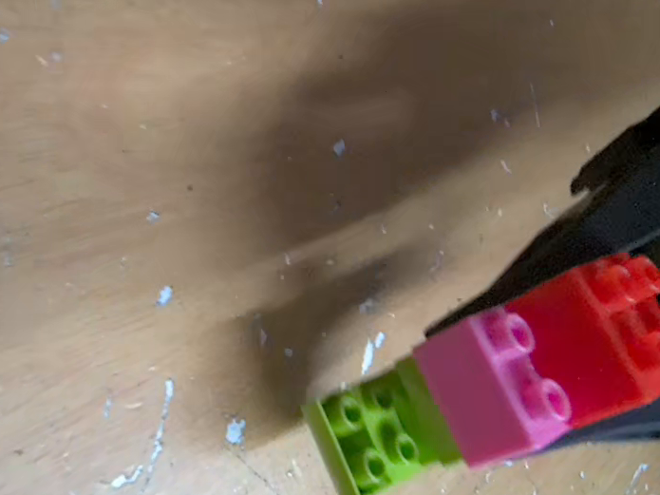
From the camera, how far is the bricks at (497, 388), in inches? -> 7.2
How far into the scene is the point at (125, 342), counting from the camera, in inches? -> 7.7
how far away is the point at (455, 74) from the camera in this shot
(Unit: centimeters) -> 34.2
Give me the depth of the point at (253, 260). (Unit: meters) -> 0.237
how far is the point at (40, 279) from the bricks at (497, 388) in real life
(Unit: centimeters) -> 13.0
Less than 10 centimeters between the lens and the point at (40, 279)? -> No.
